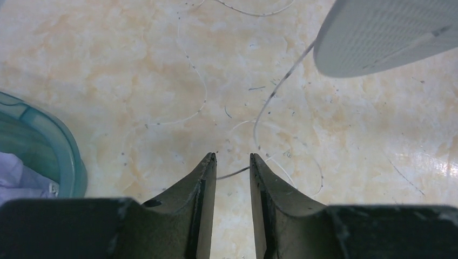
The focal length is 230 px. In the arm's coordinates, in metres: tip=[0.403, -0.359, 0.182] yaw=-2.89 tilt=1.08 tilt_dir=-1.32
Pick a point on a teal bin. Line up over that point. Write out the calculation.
Teal bin: pixel (39, 128)
Spot straight below the gripper: (231, 170)
Offset right in the picture ≈ -0.181 m
Offset up in the picture ≈ 0.033 m
Picture right, in the arm's axes = (cos(yaw), sin(yaw)) = (cos(-2.89), sin(-2.89)) = (-0.969, -0.249)
Picture up, in the arm's axes = (-sin(yaw), cos(yaw)) = (0.249, -0.969)
Move = offset right · picture right + offset up · picture up = -0.181 · (-0.969, -0.249) + 0.033 · (0.249, -0.969) = (0.184, 0.013) m
Goal = tip + move = (0.403, -0.359) + (0.184, 0.013) = (0.587, -0.346) m
Distance to move = √(0.184² + 0.013²) = 0.184 m
Lined up to begin with (within 0.02 m)? 0.184 ≥ 0.02, so no
